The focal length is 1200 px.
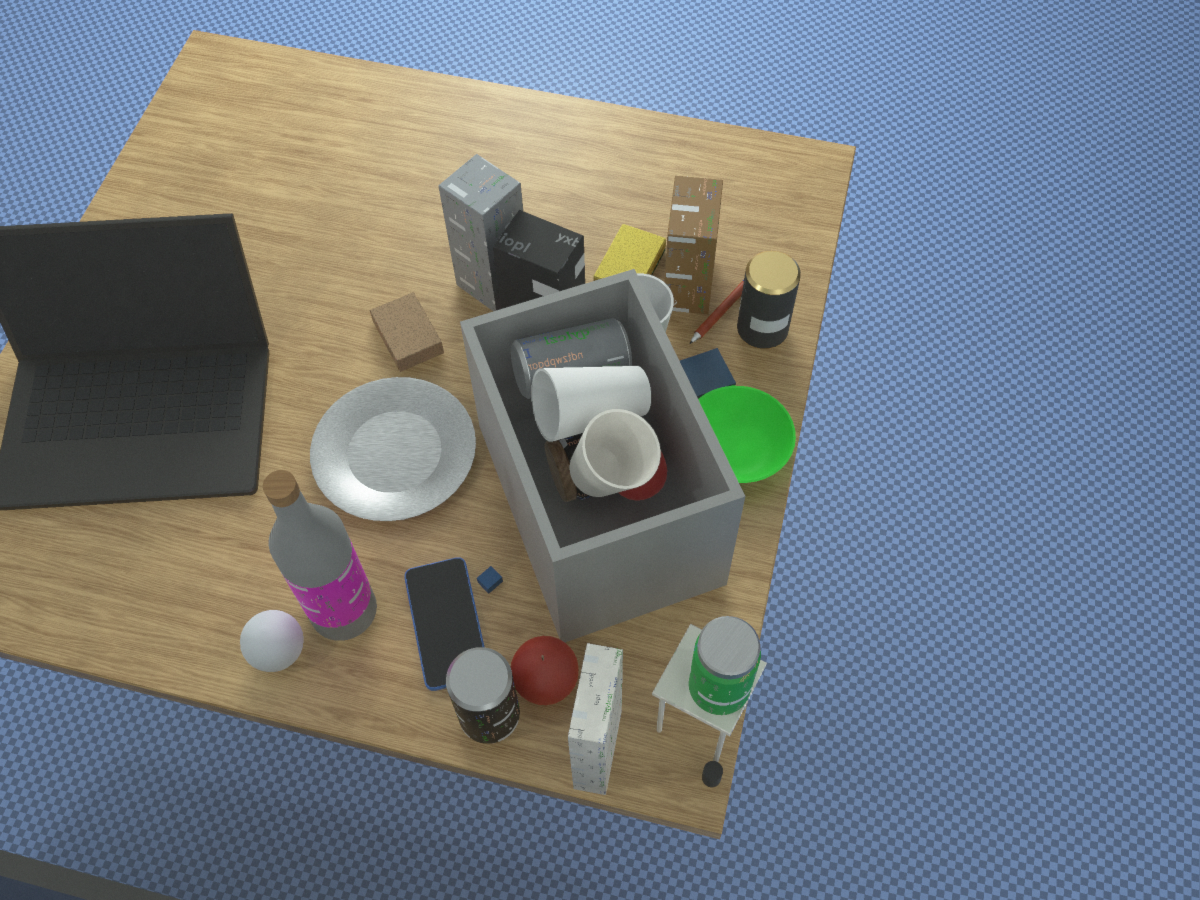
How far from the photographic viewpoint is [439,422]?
4.833 ft

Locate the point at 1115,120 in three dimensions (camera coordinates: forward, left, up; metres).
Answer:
(2.589, -1.108, 0.708)

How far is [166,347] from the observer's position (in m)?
1.52

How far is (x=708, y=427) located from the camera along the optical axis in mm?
1220

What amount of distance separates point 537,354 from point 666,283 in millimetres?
288

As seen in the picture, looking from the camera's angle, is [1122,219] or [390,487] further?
[1122,219]

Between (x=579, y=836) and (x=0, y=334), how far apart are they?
1478mm

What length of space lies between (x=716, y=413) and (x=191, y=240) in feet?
2.15

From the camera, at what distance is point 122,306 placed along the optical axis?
4.824ft

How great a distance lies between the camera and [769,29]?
8.978 feet

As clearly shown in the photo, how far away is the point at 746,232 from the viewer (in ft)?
5.33

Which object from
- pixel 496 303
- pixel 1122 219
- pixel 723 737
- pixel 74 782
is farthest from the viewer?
pixel 1122 219

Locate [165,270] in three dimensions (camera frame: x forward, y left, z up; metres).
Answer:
(1.438, 0.519, 0.214)

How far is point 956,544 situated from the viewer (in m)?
2.10

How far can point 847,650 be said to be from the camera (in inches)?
78.97

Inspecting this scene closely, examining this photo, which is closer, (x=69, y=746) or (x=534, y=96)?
(x=534, y=96)

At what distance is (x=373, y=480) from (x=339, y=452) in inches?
2.25
